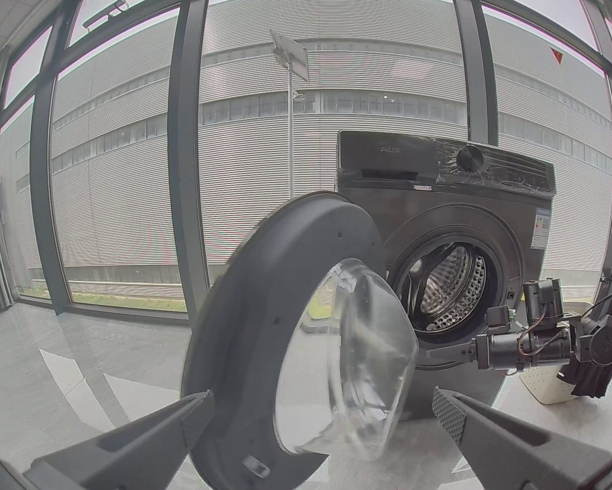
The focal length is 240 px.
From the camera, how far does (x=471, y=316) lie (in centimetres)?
56.0

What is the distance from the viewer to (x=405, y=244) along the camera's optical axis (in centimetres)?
49.7

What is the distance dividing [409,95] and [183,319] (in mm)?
1728

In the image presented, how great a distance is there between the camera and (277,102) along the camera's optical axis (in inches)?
42.45

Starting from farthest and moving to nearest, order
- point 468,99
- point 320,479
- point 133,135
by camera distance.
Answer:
point 133,135, point 468,99, point 320,479

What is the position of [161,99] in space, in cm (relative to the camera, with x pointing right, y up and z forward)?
(-81.0, 84.0, 111.5)

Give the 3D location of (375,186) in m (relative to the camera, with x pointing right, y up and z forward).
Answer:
(0.144, 0.125, 0.476)

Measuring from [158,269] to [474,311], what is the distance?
157.7 centimetres

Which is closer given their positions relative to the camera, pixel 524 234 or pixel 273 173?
pixel 524 234

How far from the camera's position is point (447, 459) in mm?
431

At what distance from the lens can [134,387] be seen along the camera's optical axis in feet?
2.453

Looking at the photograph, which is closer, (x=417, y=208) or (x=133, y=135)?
(x=417, y=208)

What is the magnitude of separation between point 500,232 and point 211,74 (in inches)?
56.67

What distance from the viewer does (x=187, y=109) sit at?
103.4cm

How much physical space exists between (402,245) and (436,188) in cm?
14.6

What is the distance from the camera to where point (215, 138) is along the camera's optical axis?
44.93 inches

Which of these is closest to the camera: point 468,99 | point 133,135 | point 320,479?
point 320,479

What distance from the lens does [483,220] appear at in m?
0.464

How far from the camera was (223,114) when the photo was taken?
3.654ft

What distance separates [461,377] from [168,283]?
153.2 cm

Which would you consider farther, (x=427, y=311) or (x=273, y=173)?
(x=273, y=173)

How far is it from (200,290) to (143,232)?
21.03 inches

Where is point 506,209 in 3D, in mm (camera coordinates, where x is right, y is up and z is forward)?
(472, 100, 447)
